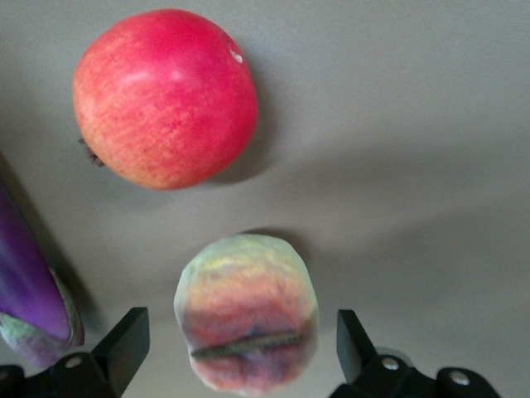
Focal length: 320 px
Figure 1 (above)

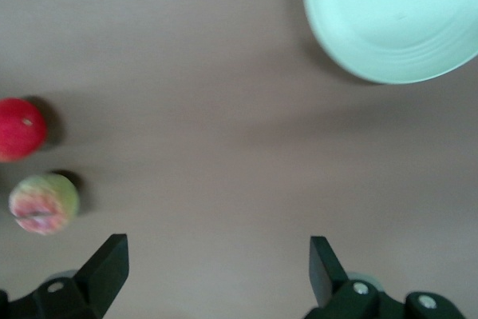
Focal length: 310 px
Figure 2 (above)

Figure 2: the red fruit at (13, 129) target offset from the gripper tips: 25.0 centimeters to the left, 3.9 centimeters up, 19.4 centimeters forward
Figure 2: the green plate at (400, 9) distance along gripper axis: 19.6 centimeters
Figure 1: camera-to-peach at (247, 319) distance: 13.7 centimeters
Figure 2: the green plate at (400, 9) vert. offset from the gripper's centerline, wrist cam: 17.2 centimeters up
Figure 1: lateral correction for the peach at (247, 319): 0.2 centimeters to the right
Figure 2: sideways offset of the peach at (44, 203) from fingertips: 23.8 centimeters to the left
